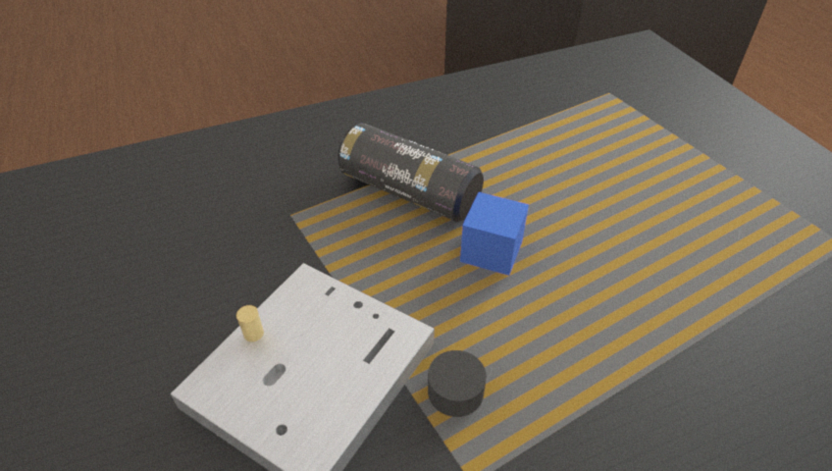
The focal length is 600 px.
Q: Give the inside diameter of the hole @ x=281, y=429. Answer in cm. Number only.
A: 0.8
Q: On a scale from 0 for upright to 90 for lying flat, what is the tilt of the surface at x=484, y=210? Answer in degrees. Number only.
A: 90
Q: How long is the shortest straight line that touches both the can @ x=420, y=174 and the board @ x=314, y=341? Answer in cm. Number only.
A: 11.2
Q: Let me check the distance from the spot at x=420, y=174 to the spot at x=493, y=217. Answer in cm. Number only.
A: 8.0
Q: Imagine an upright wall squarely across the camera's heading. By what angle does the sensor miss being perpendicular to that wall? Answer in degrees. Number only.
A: 45
